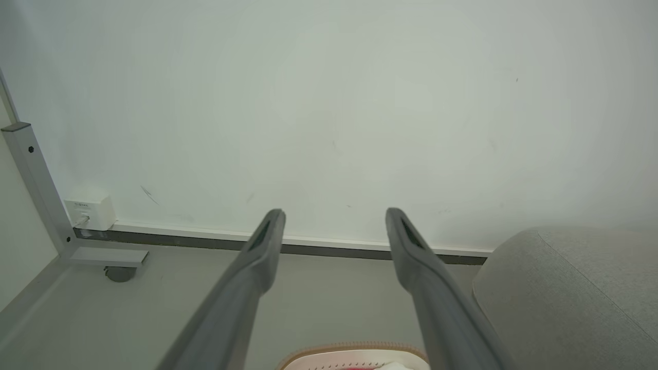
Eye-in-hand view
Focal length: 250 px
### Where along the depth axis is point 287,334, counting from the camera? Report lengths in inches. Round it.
23 in, roughly.

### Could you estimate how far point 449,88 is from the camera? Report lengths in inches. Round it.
Roughly 23 in from the viewpoint.

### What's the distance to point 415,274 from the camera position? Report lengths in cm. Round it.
Its depth is about 8 cm.

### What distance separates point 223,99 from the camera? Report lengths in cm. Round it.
Depth: 57 cm.

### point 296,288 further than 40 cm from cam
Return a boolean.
true

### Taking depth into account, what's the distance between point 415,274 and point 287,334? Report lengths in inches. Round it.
About 24 in apart.

